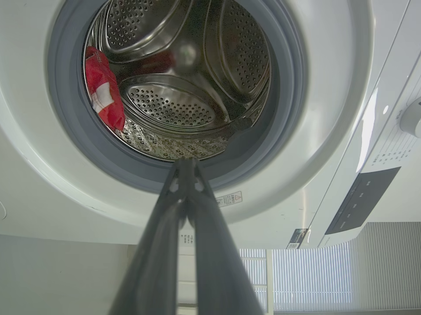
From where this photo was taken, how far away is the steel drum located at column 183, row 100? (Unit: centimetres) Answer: Approx. 69.1 cm.
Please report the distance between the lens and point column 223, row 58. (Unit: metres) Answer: Approx. 0.607 m.
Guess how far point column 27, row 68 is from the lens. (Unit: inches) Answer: Approx. 10.3 in.
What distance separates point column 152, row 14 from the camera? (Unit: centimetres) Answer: Approx. 55.2 cm.
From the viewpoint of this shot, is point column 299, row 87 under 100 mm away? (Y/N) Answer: N.
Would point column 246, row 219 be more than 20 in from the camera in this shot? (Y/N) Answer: N.
